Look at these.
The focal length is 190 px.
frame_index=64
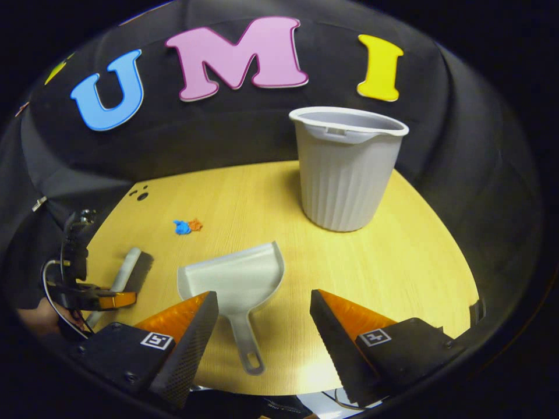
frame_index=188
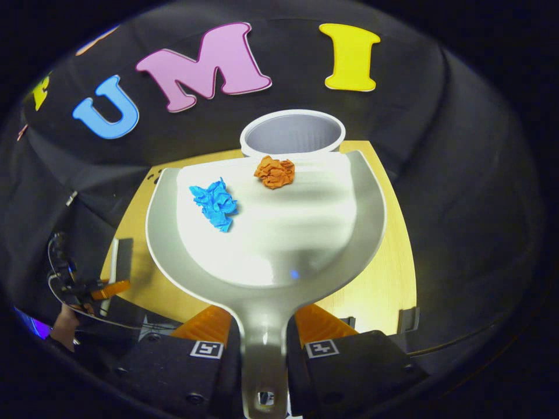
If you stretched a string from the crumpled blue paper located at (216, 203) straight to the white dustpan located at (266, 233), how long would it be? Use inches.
2.0

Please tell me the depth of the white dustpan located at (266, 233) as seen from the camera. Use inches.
5.9

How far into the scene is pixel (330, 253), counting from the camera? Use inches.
5.5

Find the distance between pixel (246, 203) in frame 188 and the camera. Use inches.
6.2

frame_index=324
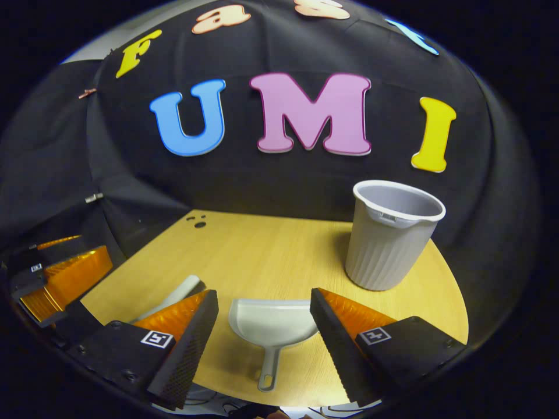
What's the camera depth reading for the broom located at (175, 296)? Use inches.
12.3

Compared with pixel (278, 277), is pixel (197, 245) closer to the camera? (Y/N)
N

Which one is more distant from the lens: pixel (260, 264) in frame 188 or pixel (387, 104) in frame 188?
pixel (387, 104) in frame 188

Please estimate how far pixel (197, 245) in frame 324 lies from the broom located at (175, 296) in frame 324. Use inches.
11.1

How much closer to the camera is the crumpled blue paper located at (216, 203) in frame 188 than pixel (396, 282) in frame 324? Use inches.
9.0

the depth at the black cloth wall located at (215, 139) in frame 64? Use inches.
20.2

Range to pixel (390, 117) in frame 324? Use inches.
17.3

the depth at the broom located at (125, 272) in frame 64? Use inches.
9.4

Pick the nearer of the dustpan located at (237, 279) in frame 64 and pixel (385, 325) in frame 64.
pixel (385, 325) in frame 64

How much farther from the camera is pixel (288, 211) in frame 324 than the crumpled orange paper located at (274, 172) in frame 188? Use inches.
22.0

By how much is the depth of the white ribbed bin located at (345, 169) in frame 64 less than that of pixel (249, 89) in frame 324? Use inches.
7.4

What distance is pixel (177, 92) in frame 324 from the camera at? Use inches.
17.9

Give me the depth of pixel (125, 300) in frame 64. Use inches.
8.2

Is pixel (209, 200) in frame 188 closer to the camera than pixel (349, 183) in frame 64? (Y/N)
Y

